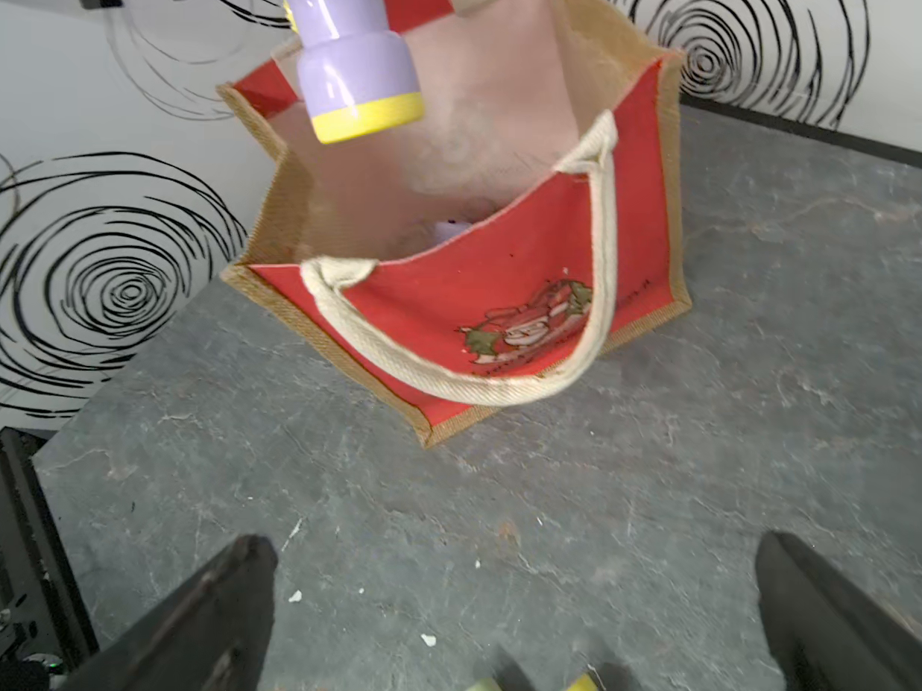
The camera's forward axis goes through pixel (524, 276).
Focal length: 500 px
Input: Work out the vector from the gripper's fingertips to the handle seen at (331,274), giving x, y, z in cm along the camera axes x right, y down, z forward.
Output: (-8.5, -5.1, 13.0)
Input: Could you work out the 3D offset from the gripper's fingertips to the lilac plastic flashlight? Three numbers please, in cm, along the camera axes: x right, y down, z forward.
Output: (-6.3, -12.7, 9.9)
